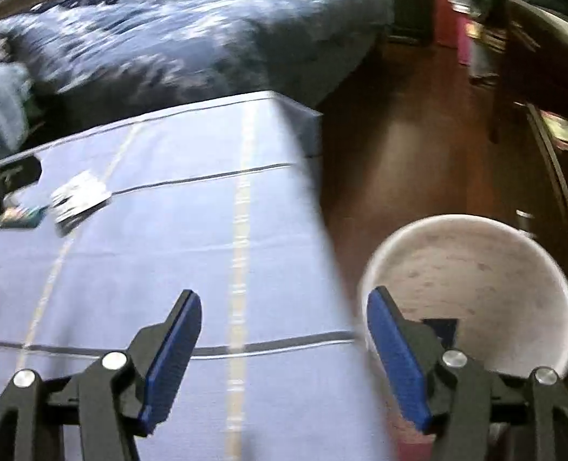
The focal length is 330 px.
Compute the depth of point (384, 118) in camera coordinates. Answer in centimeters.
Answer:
139 centimetres
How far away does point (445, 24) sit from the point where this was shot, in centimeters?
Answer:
198 centimetres
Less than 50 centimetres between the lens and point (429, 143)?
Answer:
no
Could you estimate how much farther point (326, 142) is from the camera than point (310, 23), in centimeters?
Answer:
52 centimetres
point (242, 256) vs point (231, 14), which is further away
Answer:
point (231, 14)
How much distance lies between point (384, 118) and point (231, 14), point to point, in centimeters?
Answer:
99 centimetres
